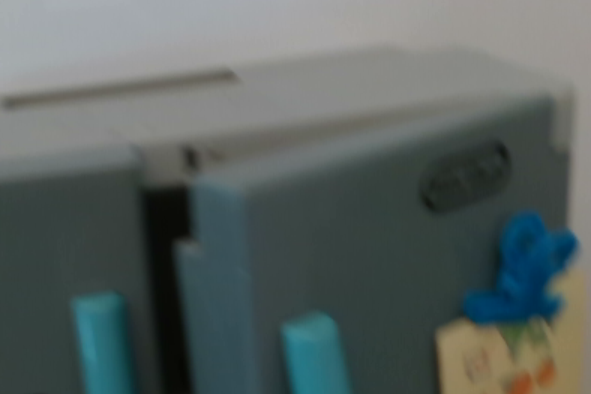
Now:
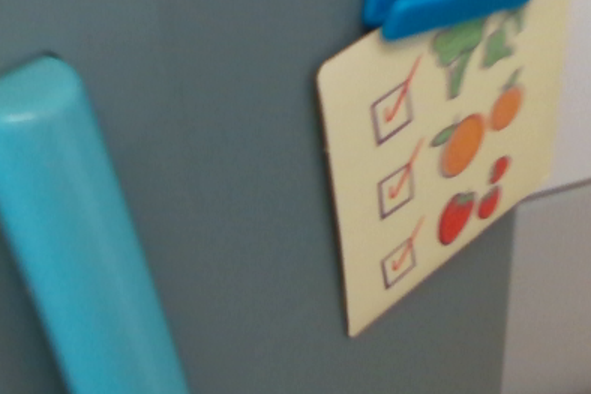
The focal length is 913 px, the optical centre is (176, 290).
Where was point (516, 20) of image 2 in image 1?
[550, 328]
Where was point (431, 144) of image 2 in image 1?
[500, 387]
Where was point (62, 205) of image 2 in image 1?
[321, 373]
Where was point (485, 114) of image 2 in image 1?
[533, 376]
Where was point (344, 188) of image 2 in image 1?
out of view
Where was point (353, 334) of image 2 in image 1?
out of view
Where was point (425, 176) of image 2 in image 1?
out of view
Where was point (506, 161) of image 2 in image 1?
out of view
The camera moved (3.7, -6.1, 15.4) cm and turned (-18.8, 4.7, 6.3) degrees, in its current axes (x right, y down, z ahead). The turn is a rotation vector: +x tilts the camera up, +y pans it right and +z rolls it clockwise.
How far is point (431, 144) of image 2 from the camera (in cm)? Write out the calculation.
Same point in image 1: (500, 387)
Lens distortion: small
Without the rotation = (500, 387) rotated by (18.8, -4.7, -6.3) degrees = (416, 53)
Disparity in y = 53 - 144 = -91 px
Pixels from centre = 53 - 290 = -237 px
Depth = (focal length * move down - pixels from centre * move ahead) / disparity = (913 * (-6.1) - (-237) * 15.4) / (-91) = (-5569.3 - (-3649.8)) / (-91) = -1919.5 / (-91) = 21.1 cm
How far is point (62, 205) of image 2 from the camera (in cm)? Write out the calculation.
Same point in image 1: (321, 373)
Lens distortion: small
Without the rotation = (321, 373) rotated by (18.8, -4.7, -6.3) degrees = (239, 57)
Disparity in x = 239 - 62 = 177 px
Pixels from centre = 239 - 176 = 63 px
Depth = (focal length * move right - pixels from centre * move ahead) / disparity = (913 * 3.7 - 63 * 15.4) / 177 = (3378.1 - 970.2) / 177 = 2407.9 / 177 = 13.6 cm
